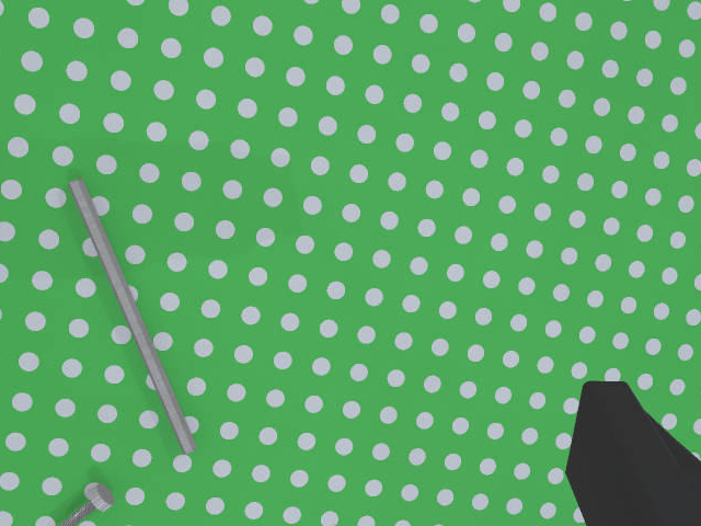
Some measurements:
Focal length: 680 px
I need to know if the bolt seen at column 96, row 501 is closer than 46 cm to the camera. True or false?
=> True
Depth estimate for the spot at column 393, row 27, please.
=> I'd estimate 19.1 cm.
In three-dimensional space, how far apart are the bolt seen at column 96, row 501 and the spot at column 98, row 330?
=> 4.6 cm
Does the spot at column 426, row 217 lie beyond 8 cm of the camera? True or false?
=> True
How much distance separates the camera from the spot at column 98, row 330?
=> Its depth is about 18.8 cm.
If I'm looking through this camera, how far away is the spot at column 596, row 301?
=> Maybe 20.8 cm.
